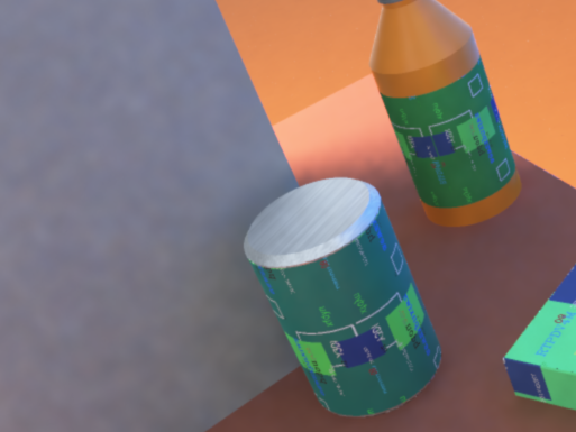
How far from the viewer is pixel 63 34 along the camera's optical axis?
1.634ft

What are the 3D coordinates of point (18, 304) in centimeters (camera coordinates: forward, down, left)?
(52.6, 4.4, 13.3)

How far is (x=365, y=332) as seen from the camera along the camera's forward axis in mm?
520

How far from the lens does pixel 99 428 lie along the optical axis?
1.857ft

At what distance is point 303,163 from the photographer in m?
0.837

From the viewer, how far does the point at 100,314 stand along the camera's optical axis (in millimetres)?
547

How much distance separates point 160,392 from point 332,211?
14.6cm

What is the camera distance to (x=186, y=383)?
58.3 centimetres

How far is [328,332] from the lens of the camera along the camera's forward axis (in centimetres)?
52.0

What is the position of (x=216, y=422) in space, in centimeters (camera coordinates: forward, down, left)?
(59.9, 11.8, 4.1)

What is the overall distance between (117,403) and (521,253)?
25.1cm

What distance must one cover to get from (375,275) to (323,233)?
3.3cm

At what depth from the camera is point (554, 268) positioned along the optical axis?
59.6cm
